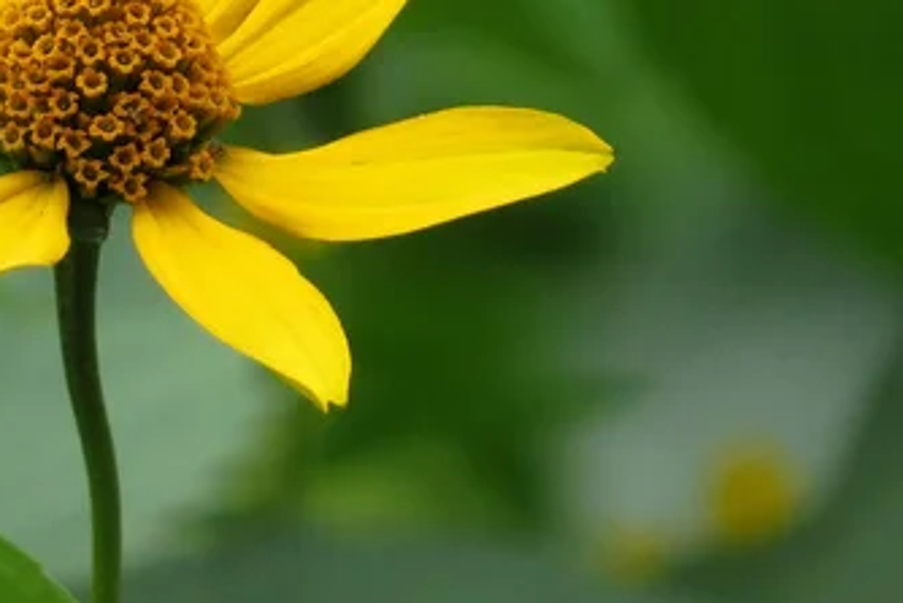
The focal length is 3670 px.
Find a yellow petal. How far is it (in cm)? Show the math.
Pixel: (415, 171)
Opposite edges: (233, 198), (606, 144)
Apparent size = √((606 − 233)² + (198 − 144)²) = 377 px
Real size ≈ 2.2 cm
Depth = focal length × real size / apparent size = 3670 × 2.2 / 377 = 21.4 cm
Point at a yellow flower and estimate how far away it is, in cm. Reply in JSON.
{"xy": [112, 31], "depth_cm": 23.5}
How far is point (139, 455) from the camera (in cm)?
33.8
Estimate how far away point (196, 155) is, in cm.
23.1
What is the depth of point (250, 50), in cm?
23.4
